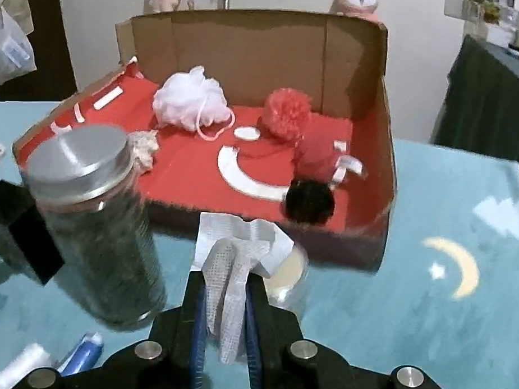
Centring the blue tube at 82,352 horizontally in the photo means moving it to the right.
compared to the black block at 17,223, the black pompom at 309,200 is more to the right in this shot.
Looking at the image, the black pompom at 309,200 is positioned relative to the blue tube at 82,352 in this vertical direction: up.
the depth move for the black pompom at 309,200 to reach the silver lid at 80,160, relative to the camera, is closer
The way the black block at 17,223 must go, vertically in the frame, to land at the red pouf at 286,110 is up.
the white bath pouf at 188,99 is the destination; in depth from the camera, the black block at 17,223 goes farther
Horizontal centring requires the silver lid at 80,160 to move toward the right.
